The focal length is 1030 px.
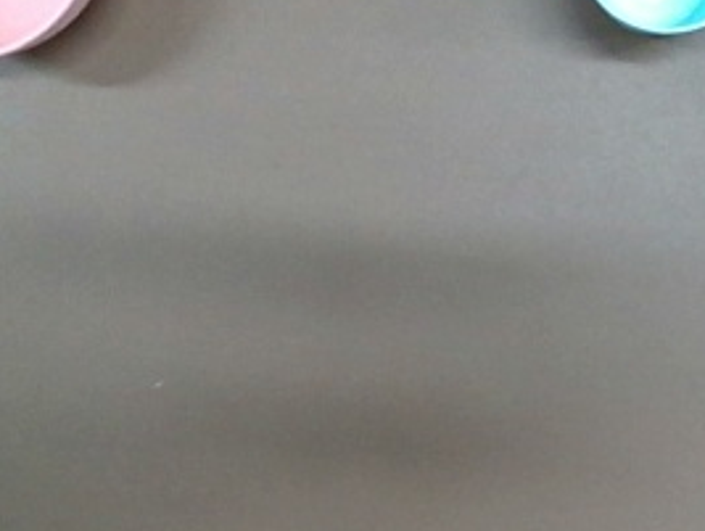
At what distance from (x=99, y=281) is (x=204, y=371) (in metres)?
0.07

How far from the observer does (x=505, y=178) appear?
498 millimetres

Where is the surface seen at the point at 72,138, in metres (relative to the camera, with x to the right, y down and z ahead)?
(-0.137, -0.063, 0.540)

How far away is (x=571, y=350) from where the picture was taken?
49.9cm

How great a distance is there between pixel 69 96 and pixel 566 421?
11.67 inches

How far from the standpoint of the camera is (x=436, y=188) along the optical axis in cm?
50.5

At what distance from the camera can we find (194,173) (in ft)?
1.74

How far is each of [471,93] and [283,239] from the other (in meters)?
0.12

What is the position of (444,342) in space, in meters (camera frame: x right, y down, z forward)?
(0.047, 0.039, 0.512)

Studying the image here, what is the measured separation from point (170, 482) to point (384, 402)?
12.2cm

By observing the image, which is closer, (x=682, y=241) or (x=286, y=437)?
(x=682, y=241)

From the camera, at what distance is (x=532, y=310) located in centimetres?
50.1

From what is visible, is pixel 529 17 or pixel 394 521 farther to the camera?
pixel 394 521

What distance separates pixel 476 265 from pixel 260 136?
0.409 feet

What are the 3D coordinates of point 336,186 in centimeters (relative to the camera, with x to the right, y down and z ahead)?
(-0.6, -3.9, 51.5)

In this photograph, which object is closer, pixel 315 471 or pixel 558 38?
pixel 558 38

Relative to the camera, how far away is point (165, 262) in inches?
21.15

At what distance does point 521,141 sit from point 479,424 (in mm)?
143

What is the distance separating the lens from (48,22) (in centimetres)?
48.0

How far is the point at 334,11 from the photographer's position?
508 mm

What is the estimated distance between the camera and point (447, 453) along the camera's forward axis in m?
0.52
